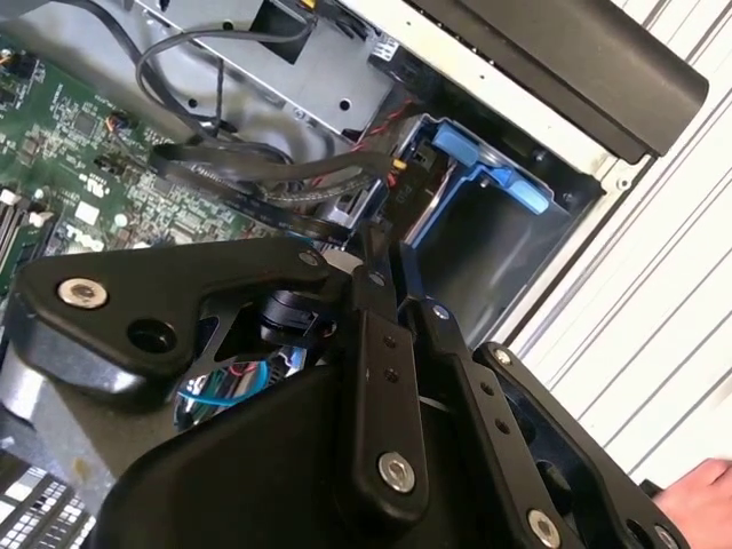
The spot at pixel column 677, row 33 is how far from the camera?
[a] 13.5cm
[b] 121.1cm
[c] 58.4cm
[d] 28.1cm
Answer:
d
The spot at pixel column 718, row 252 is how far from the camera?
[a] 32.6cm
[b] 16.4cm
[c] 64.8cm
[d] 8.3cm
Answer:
a
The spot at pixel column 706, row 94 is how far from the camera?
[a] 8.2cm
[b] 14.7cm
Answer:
b
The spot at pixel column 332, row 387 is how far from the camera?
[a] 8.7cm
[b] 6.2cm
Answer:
a
